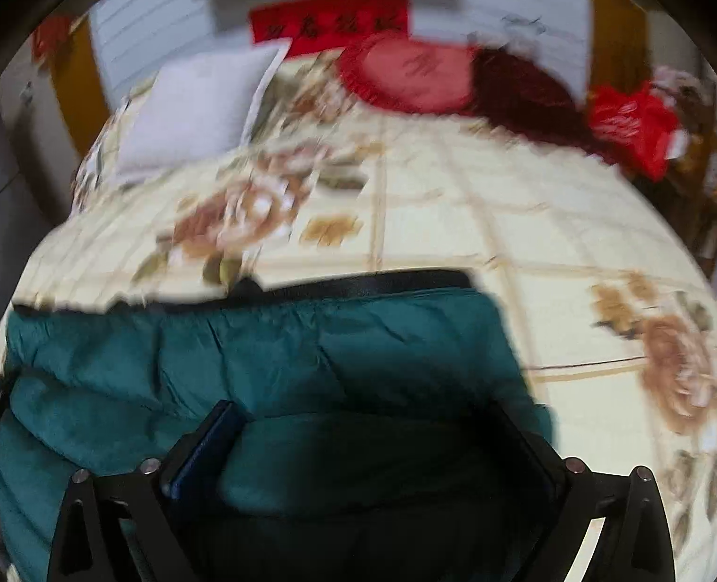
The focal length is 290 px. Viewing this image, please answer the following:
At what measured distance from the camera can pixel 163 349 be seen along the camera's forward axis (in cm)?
14.8

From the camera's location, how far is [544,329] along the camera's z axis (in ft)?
0.55

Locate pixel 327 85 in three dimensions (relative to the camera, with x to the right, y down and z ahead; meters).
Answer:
(-0.082, -0.577, 0.661)

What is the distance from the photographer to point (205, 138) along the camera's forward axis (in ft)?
1.68

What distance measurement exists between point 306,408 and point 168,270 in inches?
8.73

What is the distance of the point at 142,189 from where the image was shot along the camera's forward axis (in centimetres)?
45.2

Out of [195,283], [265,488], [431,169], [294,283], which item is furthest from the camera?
[431,169]

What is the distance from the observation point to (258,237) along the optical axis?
0.26m

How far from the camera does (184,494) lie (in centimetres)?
5.6

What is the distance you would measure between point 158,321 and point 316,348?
0.12 metres

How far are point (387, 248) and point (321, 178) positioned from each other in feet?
0.52

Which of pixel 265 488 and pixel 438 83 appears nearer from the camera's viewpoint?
pixel 265 488

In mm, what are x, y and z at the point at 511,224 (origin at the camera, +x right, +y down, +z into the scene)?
(146, -68, 248)

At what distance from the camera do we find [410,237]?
0.24 meters

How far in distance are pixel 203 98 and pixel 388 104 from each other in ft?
1.52

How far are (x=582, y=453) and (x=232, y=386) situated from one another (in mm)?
200

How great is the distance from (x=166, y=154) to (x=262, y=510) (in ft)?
2.30

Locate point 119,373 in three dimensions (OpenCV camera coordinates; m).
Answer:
(-0.158, 0.049, 0.138)

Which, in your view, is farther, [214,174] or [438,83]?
[438,83]

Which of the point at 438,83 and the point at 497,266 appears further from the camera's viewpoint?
the point at 438,83

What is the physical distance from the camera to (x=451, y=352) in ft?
0.43

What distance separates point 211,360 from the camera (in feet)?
0.47

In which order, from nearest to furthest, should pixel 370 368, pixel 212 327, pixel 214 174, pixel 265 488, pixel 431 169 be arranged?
pixel 265 488, pixel 370 368, pixel 212 327, pixel 431 169, pixel 214 174
